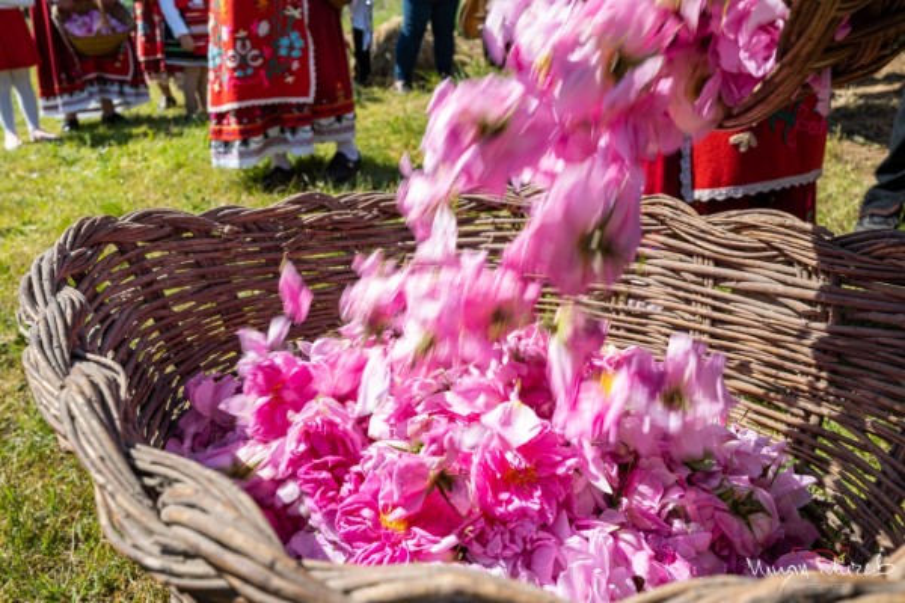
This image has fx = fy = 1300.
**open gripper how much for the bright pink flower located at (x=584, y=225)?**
6.4 cm

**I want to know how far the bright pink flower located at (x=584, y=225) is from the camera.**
78.5 cm

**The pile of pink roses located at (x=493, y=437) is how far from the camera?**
87.5 cm

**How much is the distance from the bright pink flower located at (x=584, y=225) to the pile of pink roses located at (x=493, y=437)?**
17.2 cm

